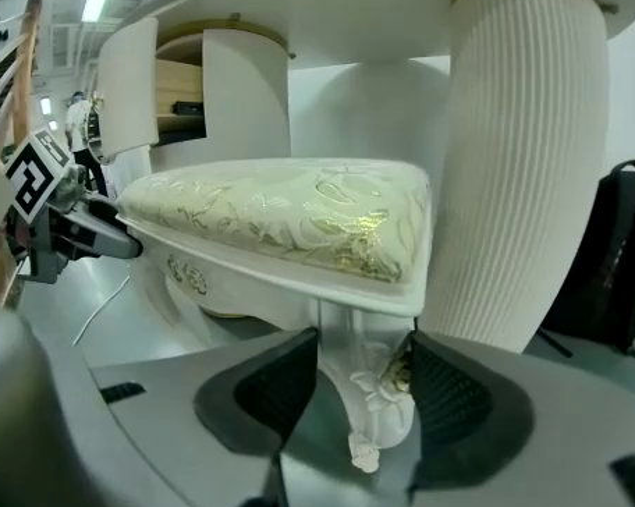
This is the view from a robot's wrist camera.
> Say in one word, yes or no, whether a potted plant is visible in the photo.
No
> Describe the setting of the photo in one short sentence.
It is an indoor room with white furniture and a smooth, greyish-green floor.
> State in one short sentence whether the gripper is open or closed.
The gripper is open.
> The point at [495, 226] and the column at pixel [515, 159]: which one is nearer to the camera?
The column at pixel [515, 159]
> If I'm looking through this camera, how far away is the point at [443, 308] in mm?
351 mm
